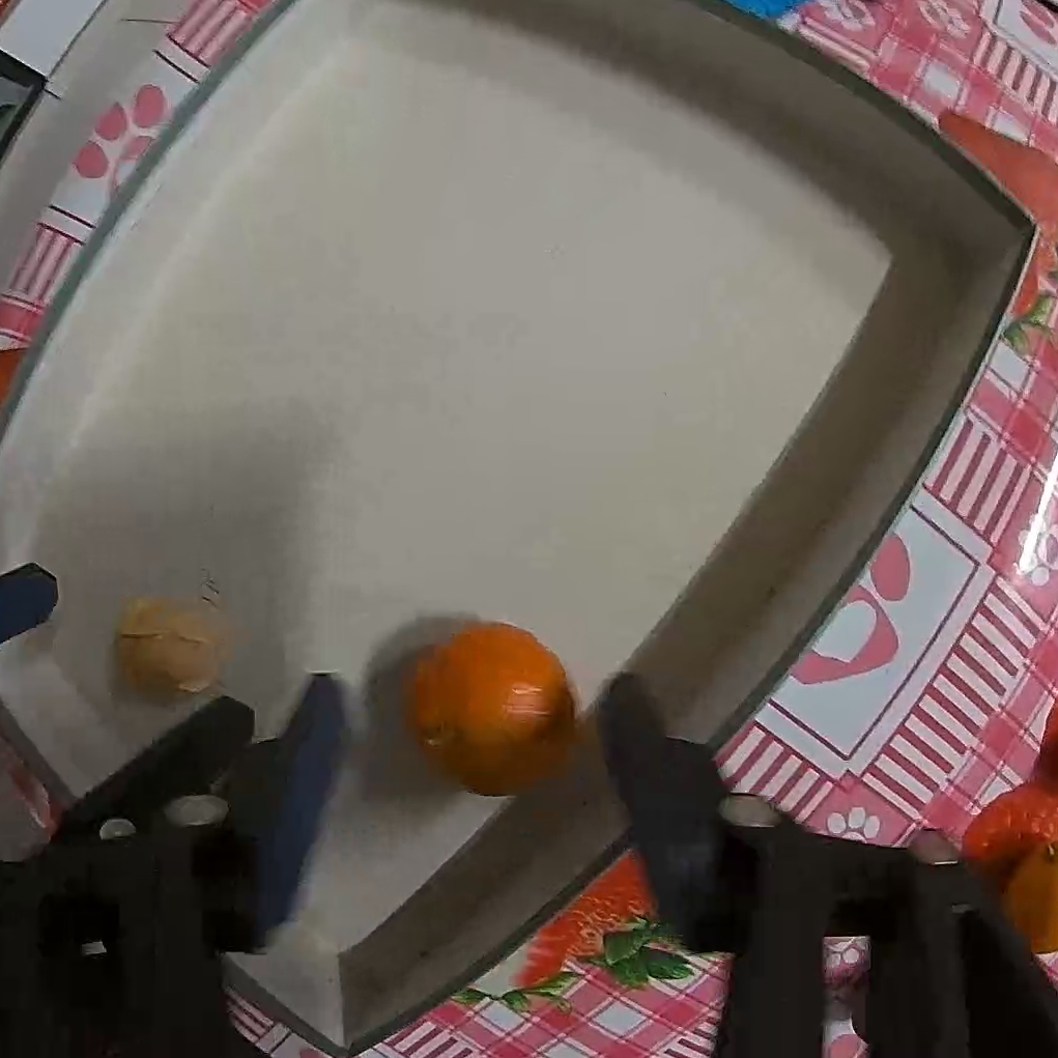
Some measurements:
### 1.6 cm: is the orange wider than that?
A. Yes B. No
A

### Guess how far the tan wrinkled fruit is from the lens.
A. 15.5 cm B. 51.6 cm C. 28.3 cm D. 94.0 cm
A

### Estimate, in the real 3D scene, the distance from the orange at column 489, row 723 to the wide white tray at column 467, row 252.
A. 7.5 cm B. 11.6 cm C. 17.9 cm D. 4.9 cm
B

